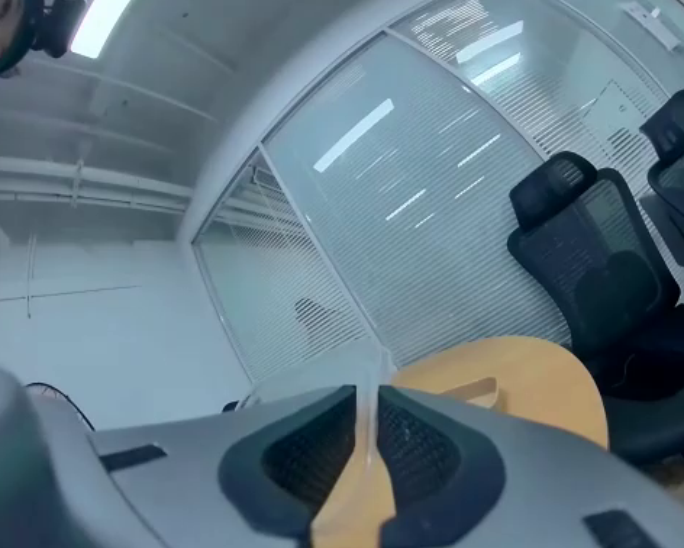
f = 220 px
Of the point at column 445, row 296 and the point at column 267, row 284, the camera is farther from the point at column 267, row 284.
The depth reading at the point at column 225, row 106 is 1.59 metres.
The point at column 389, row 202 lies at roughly 1.01 metres from the camera.
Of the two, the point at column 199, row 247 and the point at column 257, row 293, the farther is the point at column 199, row 247.
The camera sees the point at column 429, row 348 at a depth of 0.95 metres.
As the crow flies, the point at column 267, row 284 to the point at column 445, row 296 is 1.08 metres.
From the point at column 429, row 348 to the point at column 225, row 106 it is 2.46 metres.
